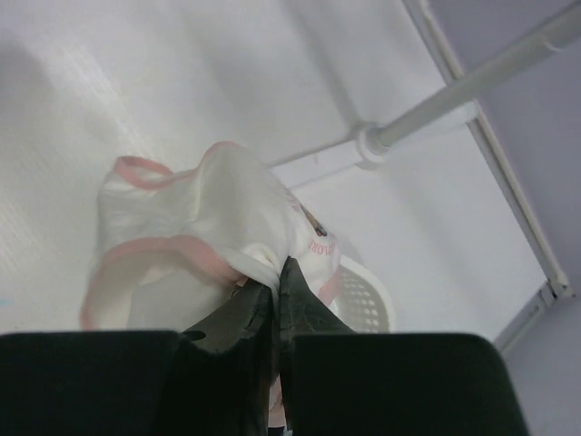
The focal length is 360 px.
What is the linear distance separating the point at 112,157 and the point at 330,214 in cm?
26.1

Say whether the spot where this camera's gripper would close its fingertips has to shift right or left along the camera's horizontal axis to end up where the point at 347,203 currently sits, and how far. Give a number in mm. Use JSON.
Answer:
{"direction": "right", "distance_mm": 77}

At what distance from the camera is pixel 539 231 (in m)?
0.593

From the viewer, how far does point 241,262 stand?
0.397ft

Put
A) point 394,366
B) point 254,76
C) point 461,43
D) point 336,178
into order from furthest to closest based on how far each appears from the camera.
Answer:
point 461,43 > point 336,178 > point 254,76 > point 394,366

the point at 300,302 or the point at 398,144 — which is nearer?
the point at 300,302

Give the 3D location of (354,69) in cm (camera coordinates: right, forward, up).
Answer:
(8.4, 48.5, 20.5)

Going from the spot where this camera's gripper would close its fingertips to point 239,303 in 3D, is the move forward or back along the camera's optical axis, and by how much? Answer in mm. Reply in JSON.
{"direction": "back", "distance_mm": 54}

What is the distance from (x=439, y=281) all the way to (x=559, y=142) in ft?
0.852

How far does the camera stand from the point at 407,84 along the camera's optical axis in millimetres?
514

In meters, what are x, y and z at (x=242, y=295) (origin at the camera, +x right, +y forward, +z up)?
(-0.014, 0.101, -0.021)

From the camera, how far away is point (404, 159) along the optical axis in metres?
0.506

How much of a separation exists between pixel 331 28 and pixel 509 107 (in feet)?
0.961

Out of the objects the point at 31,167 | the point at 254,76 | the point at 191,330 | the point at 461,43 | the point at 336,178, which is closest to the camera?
the point at 191,330

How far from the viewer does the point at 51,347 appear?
1.32 inches

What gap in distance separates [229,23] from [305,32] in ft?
0.326

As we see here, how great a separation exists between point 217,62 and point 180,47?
0.043 m

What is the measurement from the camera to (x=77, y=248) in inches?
14.13

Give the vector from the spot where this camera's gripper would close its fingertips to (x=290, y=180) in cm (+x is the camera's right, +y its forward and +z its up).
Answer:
(0.2, 27.7, 6.7)

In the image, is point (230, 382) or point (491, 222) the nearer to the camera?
point (230, 382)

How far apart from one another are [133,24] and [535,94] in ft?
1.722

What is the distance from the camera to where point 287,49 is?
17.75 inches

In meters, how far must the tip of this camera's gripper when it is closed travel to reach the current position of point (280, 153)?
0.309

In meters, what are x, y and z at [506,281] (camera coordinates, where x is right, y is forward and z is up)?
(0.340, 0.566, -0.096)

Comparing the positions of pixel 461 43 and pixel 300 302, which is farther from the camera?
pixel 461 43

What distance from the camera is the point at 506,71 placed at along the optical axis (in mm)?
278

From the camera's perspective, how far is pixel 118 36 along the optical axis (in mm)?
381
